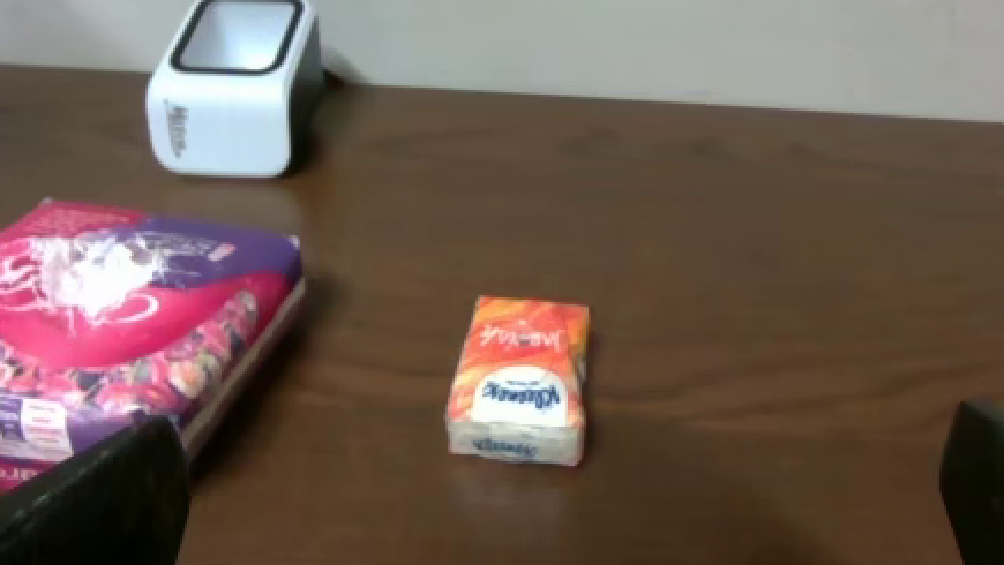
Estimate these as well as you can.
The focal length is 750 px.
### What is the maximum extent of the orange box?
70 millimeters.

